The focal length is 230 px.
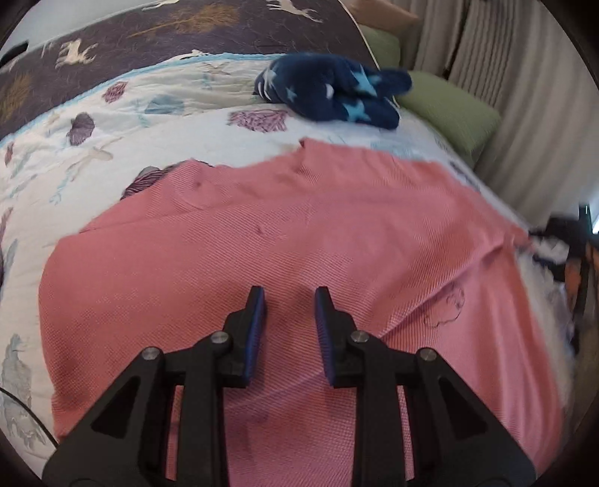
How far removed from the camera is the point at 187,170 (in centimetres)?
17.6

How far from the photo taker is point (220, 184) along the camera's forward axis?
18.0 centimetres

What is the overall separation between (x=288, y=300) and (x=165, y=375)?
73mm

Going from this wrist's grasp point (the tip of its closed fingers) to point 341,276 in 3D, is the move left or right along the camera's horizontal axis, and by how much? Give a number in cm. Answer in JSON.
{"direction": "right", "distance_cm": 3.1}

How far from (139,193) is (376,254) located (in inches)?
7.53

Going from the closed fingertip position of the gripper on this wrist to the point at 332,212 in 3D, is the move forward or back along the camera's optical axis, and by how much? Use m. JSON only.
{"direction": "forward", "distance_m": 0.037}

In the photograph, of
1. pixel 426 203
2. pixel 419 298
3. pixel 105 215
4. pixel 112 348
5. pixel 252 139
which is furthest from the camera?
pixel 252 139

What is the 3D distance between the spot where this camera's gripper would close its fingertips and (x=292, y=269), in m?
0.016

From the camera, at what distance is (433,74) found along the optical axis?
0.859 meters

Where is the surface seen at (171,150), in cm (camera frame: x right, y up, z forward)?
(-13.4, 9.8, 22.3)

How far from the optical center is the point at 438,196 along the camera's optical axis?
19.9 centimetres

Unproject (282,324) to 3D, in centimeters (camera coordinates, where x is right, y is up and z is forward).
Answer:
(-0.4, -4.4, 11.0)

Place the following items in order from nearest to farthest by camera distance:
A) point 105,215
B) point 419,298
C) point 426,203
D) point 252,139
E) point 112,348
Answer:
point 112,348
point 419,298
point 105,215
point 426,203
point 252,139

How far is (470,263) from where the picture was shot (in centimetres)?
14.1

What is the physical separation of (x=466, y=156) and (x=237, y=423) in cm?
105.9

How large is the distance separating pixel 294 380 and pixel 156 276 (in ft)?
0.312

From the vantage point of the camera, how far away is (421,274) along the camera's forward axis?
0.136m

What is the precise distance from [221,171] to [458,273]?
8.40 inches

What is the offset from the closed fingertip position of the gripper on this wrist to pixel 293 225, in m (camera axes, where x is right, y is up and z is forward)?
(0.003, 0.042, 0.024)

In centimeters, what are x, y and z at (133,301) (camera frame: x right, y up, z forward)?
(-8.9, -3.7, 10.5)

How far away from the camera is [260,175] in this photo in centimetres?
19.4

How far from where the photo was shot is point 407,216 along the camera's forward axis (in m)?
0.172

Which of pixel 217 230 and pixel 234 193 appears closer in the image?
pixel 217 230

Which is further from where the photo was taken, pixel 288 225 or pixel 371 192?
pixel 371 192

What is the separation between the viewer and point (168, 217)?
14.8 centimetres

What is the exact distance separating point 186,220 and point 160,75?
2.014ft
